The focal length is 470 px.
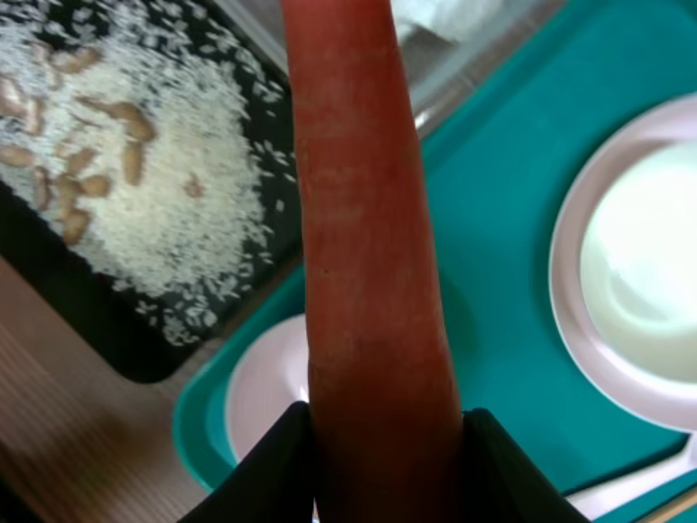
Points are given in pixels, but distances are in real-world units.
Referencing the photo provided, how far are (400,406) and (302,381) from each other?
225 mm

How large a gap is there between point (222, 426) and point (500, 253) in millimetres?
207

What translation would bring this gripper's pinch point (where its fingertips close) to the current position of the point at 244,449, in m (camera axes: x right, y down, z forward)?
(-0.064, 0.069, 0.168)

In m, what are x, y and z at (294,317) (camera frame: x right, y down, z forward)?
(-0.031, 0.033, 0.282)

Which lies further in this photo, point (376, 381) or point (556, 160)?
point (556, 160)

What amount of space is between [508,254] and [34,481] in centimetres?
35.7

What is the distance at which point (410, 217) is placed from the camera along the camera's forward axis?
0.284 feet

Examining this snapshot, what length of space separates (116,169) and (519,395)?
0.28 m

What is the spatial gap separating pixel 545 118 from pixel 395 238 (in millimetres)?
215

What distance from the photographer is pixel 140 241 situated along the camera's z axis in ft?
1.01

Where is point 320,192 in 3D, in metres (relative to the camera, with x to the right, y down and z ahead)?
(-0.005, -0.013, 0.087)

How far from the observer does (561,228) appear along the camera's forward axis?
0.24m

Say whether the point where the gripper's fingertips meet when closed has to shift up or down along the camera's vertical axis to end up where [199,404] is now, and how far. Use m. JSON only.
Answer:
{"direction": "down", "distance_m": 0.057}

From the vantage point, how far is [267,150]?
288mm

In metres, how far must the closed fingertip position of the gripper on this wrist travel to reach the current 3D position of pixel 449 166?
0.20

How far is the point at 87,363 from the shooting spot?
32.6cm

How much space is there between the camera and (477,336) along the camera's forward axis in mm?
278

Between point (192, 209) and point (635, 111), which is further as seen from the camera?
point (192, 209)

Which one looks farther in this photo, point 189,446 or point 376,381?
point 189,446

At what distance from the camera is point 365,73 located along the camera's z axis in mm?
88

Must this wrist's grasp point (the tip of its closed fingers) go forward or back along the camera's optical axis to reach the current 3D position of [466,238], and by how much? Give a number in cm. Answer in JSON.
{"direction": "forward", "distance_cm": 17.7}

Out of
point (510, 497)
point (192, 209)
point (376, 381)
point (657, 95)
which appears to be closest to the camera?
point (510, 497)

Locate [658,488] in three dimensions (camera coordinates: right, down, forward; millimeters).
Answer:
(189, 139, 269)

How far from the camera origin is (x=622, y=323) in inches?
10.09

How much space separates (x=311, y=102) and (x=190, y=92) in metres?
0.23

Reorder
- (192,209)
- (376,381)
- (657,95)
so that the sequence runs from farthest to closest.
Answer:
(192,209), (657,95), (376,381)

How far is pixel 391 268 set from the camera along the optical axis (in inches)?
3.29
